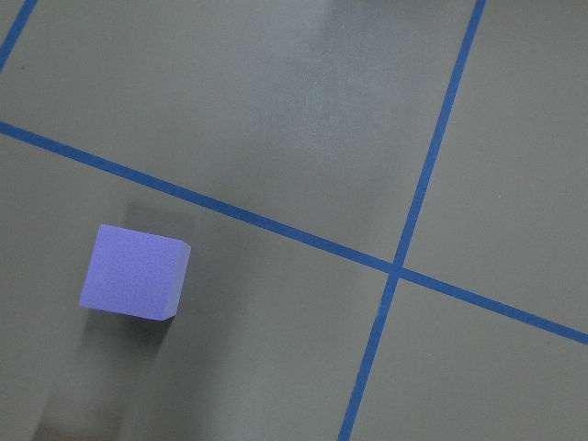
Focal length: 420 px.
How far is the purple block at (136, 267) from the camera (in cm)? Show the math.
Physical size ≈ 6.0 cm
Edge pixels: (127, 313), (144, 232)
Apparent size = √((144 - 127)² + (313 - 232)²) = 83 px
Depth = focal length · physical size / apparent size = 420 · 6.0 / 83 = 30.4 cm
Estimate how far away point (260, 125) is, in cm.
39.9
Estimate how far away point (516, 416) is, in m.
0.394
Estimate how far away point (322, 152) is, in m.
0.403
